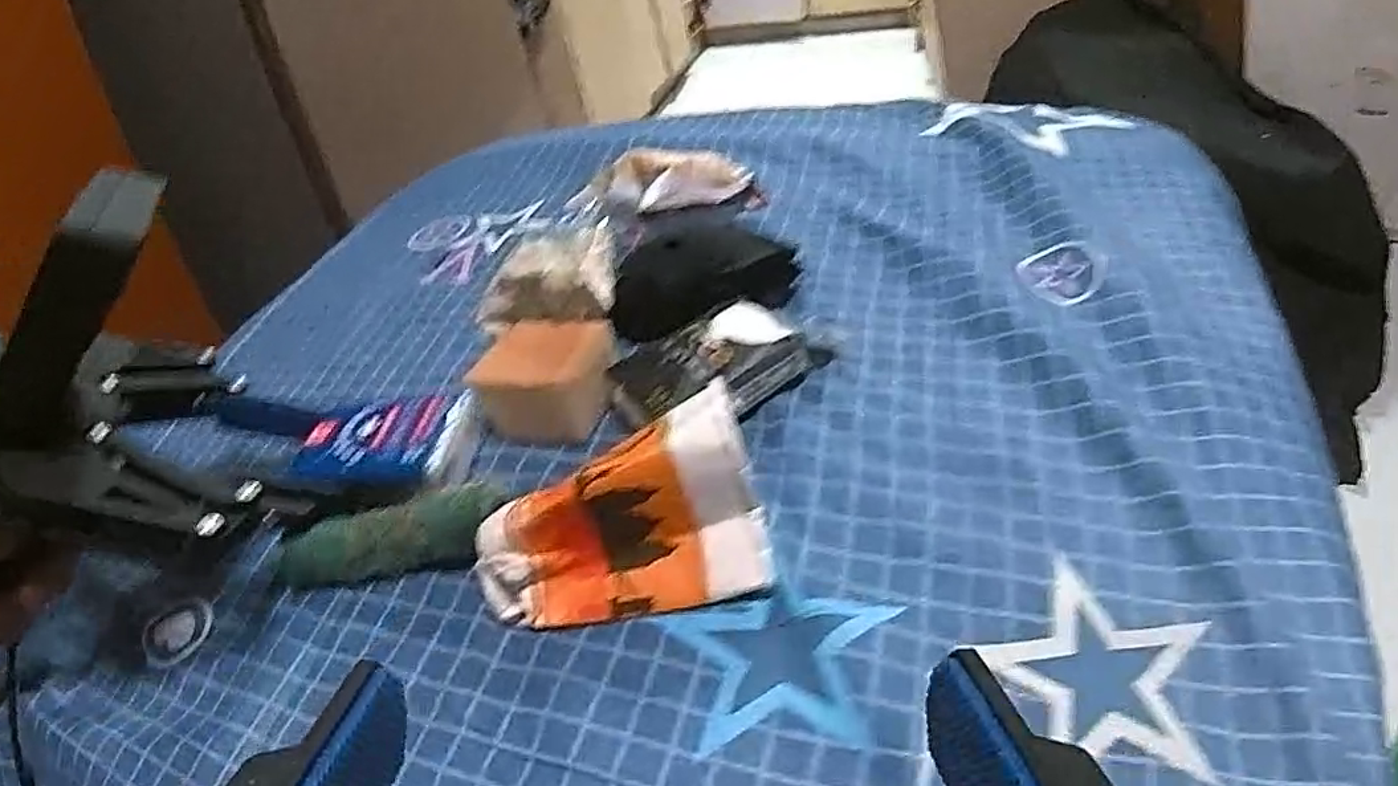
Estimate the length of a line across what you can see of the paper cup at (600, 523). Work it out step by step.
True size ≈ 8.8 cm
Opposite edges: (477, 556), (749, 485)
Size in pixels = √((749 − 477)² + (556 − 485)²) = 281 px
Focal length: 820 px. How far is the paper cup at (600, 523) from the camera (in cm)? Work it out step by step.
Depth = focal length × true size / size in pixels = 820 × 8.8 / 281 = 25.7 cm
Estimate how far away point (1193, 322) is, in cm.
27.9
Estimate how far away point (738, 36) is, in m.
2.888
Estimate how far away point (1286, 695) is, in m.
0.166
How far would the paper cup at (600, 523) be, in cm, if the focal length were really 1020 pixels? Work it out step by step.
Depth = focal length × true size / size in pixels = 1020 × 8.8 / 281 = 31.9 cm
